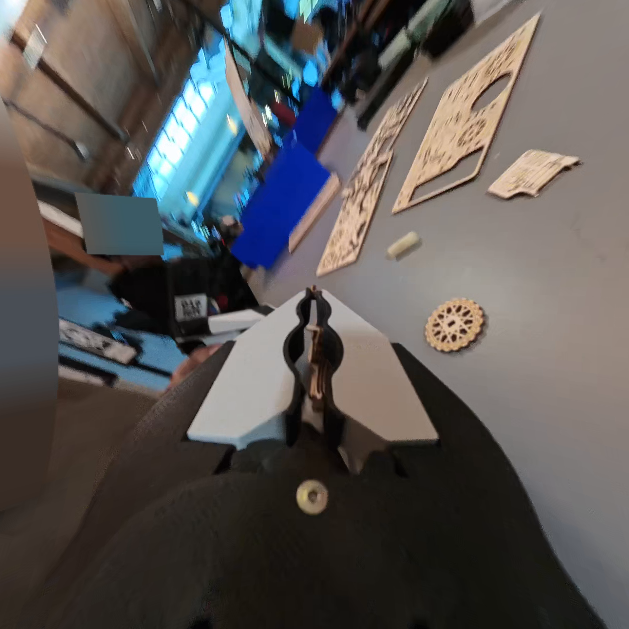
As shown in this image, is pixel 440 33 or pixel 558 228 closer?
pixel 558 228

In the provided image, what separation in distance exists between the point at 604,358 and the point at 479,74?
296 millimetres

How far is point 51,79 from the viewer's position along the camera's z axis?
3199 millimetres

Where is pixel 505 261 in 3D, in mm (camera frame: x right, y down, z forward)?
(105, -29, 146)

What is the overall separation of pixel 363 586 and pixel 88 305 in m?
6.178

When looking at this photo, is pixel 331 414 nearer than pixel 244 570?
No

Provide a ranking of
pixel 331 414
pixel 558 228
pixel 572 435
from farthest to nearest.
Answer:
1. pixel 558 228
2. pixel 572 435
3. pixel 331 414

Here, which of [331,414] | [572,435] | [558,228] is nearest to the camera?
[331,414]

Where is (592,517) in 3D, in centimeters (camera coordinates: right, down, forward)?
(8.7, 6.3, 8.2)

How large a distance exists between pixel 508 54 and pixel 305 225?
36.4 centimetres

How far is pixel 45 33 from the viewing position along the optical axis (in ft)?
8.789

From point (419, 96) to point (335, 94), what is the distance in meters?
2.880

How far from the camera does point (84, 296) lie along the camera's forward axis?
487.4cm

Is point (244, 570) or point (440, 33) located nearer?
point (244, 570)

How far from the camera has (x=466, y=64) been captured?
0.946 feet

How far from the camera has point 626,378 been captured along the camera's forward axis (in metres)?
0.089

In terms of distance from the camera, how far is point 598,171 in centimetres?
12.6

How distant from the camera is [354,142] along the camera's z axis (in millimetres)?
542

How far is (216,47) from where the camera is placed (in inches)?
185.65

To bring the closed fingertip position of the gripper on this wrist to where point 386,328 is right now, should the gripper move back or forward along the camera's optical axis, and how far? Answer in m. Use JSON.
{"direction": "forward", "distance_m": 0.048}

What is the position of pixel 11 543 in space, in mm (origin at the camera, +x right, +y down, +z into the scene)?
(-174, 131, 151)

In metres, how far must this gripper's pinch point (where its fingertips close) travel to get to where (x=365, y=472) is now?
0.108

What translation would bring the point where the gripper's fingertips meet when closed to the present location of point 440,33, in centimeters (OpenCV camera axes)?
(16.5, -35.5, 19.5)

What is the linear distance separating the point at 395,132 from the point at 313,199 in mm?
237

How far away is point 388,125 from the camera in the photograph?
1.330 ft

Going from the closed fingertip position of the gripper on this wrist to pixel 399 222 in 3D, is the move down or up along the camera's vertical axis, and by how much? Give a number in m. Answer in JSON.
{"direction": "up", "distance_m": 0.075}

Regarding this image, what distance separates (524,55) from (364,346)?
0.286m
